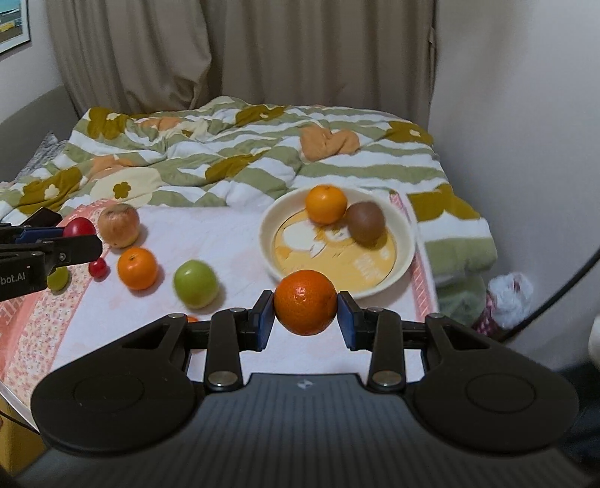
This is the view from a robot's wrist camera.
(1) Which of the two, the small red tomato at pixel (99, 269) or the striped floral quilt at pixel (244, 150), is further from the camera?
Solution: the striped floral quilt
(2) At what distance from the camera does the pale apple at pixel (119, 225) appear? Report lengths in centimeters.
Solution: approximately 33.9 centimeters
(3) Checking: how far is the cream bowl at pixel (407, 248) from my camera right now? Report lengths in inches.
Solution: approximately 13.1 inches
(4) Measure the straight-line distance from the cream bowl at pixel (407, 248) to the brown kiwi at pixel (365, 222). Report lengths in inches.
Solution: approximately 2.5 inches
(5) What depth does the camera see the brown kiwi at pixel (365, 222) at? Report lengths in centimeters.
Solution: approximately 35.0 centimeters
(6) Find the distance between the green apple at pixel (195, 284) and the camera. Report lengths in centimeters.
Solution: approximately 28.0 centimeters
